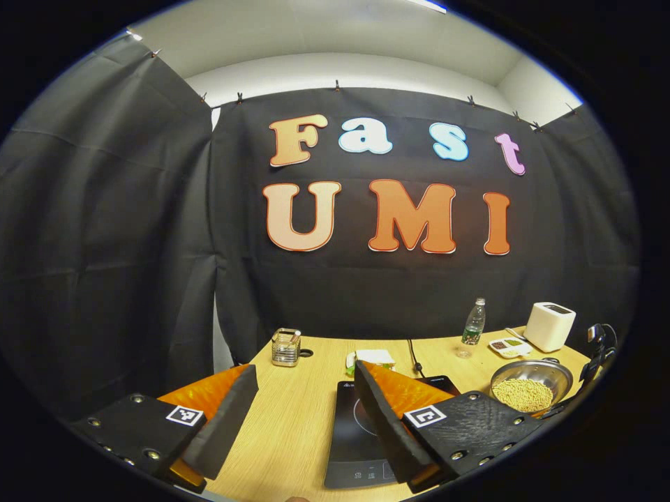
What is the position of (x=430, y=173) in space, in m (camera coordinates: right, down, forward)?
(0.446, -0.392, 0.897)

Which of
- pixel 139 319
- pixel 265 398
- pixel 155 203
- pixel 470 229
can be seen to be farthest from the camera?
pixel 470 229

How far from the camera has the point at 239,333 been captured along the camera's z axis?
963 mm

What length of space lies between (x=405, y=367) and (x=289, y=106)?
4.903 ft

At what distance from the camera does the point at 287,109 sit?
1.01m

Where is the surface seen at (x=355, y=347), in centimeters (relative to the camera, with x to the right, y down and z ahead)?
(8.4, 39.2, 73.5)

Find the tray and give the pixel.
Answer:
(511, 347)

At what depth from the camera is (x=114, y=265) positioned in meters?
0.46

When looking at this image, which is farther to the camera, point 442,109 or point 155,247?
point 442,109

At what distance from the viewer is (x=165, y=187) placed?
2.248ft

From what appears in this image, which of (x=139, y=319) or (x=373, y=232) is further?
(x=373, y=232)

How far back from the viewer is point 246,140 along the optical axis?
1029 millimetres

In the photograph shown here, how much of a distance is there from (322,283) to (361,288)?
162 millimetres

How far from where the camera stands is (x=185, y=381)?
662 millimetres

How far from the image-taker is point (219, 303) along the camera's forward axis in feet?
3.10

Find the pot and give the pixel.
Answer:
(530, 382)

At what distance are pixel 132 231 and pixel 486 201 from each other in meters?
1.47

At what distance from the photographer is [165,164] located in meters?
0.67

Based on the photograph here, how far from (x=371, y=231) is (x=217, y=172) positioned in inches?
33.91

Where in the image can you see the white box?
(549, 326)

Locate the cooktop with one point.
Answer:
(356, 447)
